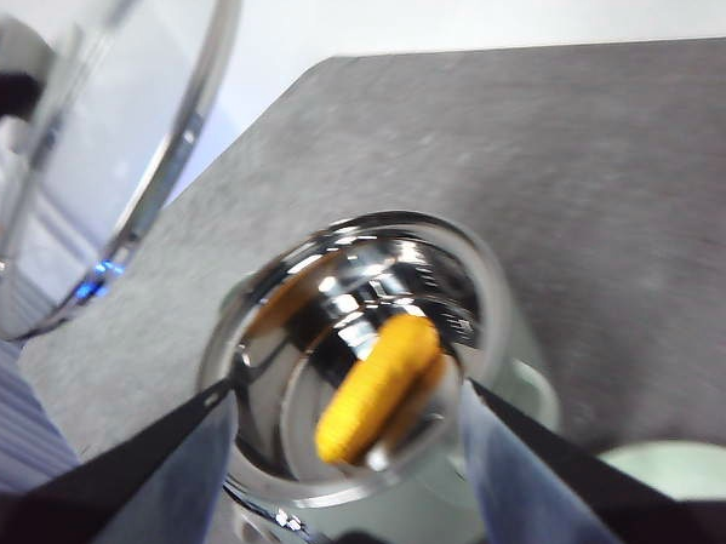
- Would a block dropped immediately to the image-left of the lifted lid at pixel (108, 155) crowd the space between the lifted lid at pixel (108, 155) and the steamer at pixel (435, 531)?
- no
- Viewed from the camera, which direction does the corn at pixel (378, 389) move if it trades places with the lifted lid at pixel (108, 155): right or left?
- left
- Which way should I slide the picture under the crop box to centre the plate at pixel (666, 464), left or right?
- left
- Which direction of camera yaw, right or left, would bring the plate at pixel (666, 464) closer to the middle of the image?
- right
